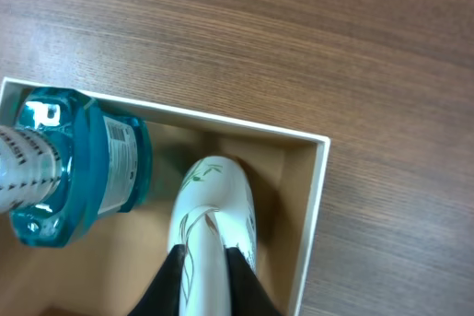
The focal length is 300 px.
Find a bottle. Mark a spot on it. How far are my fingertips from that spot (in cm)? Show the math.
Where the fingertips would meet: pixel (211, 259), depth ≈ 9.5 cm
Bottle: pixel (56, 169), depth ≈ 12.1 cm
Ahead = object depth - fingertip depth = 12.1 - 9.5 = 2.6 cm
Right of the fingertips ≈ -6.4 cm
Down from the fingertips ≈ -2.6 cm
Straight-line distance = √(ahead² + right² + down²) = √(2.6² + (-6.4)² + (-2.6)²) = 7.4 cm
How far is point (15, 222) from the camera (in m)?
0.132
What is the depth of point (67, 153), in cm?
13.1
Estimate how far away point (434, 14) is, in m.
0.261
